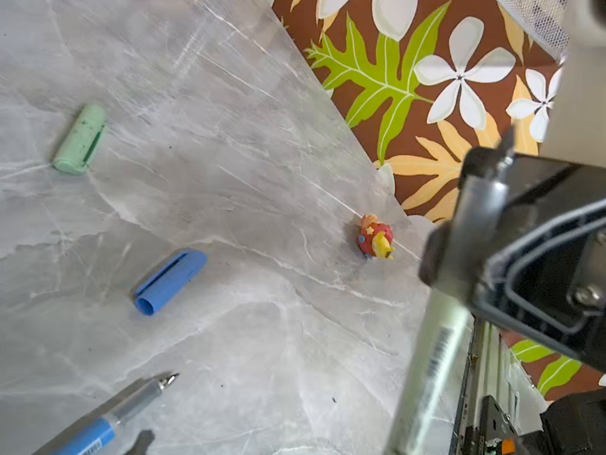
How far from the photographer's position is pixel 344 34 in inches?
26.65

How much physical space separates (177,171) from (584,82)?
26.8cm

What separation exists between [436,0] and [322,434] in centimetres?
60.0

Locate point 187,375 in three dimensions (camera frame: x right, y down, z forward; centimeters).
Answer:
(-6.9, 8.4, 22.8)

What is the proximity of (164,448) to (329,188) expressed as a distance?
339mm

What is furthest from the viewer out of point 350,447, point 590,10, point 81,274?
point 350,447

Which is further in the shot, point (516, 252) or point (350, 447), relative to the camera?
point (350, 447)

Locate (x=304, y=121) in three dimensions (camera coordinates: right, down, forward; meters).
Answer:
(0.004, -0.133, 0.529)

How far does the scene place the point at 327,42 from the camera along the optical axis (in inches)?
27.40

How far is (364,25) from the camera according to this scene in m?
0.657

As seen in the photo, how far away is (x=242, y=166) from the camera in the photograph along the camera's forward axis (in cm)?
37.7

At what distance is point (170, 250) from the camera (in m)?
0.268

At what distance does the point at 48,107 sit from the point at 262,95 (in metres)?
0.259

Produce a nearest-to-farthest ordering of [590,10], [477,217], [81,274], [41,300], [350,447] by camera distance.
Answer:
1. [477,217]
2. [590,10]
3. [41,300]
4. [81,274]
5. [350,447]

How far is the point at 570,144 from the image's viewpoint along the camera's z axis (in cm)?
15.1

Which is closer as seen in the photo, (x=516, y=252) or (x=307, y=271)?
(x=516, y=252)

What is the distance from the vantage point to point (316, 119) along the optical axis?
22.22 inches

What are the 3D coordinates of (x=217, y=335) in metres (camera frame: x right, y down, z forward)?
(-0.057, 0.069, 0.257)

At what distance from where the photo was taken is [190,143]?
342mm

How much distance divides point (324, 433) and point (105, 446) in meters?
0.150

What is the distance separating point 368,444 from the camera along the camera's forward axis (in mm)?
300

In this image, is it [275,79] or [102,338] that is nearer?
[102,338]

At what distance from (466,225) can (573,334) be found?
0.074 m
